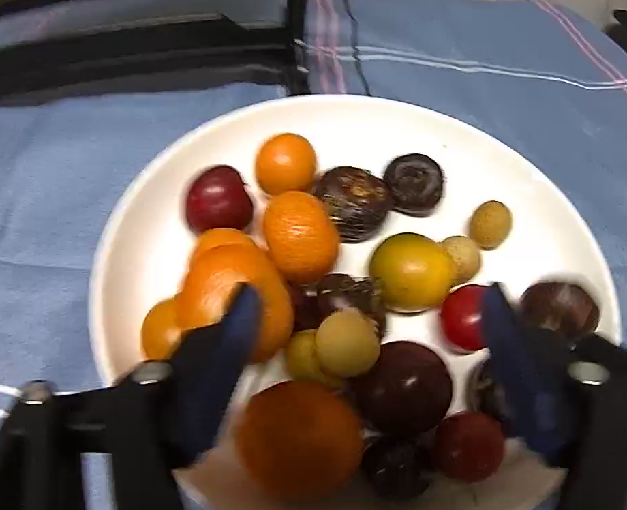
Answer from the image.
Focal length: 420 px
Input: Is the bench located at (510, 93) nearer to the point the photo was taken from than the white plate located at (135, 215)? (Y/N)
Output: N
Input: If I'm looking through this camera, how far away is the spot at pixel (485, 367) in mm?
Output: about 166 mm
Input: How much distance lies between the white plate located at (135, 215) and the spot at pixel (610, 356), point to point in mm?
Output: about 201 mm
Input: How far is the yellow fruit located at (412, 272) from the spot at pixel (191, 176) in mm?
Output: about 129 mm
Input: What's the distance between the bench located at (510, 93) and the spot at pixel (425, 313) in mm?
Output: about 253 mm
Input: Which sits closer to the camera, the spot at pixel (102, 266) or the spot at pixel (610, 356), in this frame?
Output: the spot at pixel (610, 356)
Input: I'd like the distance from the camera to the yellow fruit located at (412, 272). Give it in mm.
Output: about 177 mm
